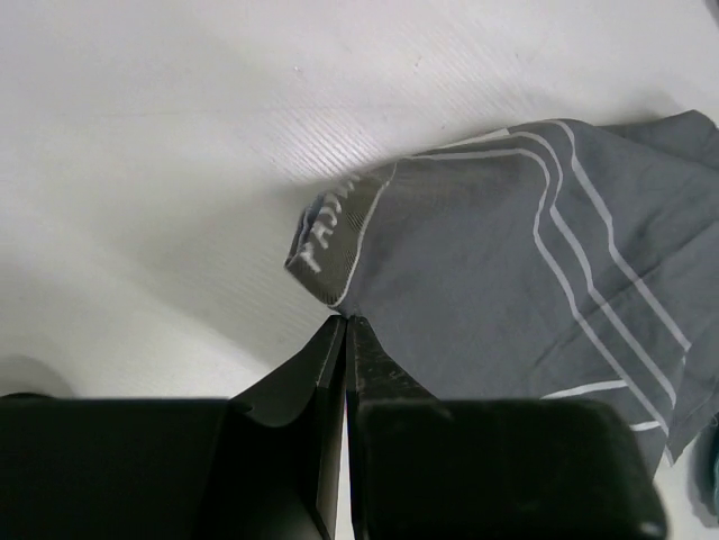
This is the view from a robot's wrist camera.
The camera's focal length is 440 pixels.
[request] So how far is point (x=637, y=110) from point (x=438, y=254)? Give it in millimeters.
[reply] About 231 mm.
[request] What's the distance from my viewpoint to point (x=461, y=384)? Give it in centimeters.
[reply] Somewhere near 33.2 cm.
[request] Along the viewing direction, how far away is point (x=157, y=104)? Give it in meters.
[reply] Approximately 0.229 m.
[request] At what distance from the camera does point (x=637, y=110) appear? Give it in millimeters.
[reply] 368 mm or so.
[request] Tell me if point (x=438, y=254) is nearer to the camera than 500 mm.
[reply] Yes
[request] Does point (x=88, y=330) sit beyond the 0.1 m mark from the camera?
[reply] Yes
